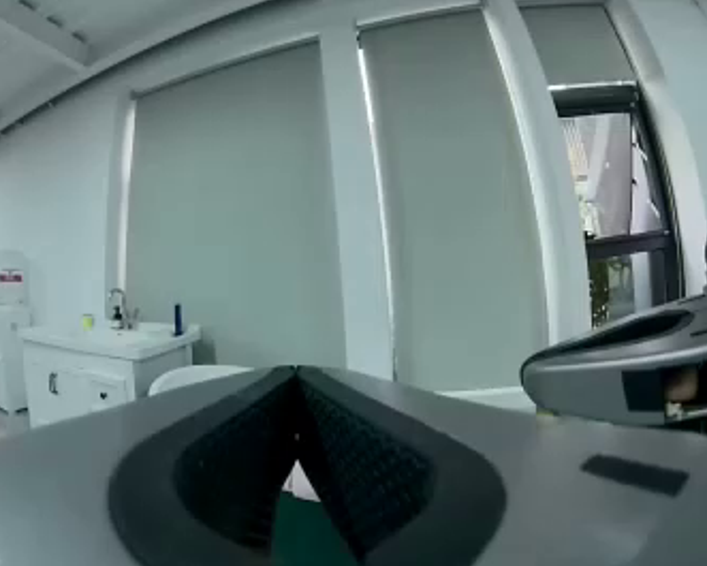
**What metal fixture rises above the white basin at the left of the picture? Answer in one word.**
Faucet

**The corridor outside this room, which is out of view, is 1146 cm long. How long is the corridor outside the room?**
The corridor is 1146 cm long.

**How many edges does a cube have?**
A cube has 12 edges.

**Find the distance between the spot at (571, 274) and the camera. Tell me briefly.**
Roughly 4.5 feet from the viewpoint.

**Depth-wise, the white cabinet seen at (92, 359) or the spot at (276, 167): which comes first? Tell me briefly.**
Closer: the white cabinet seen at (92, 359)

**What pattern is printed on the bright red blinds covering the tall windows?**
The blinds are not bright red but a plain greyish colour, with no printed pattern.

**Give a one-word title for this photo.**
Gripper

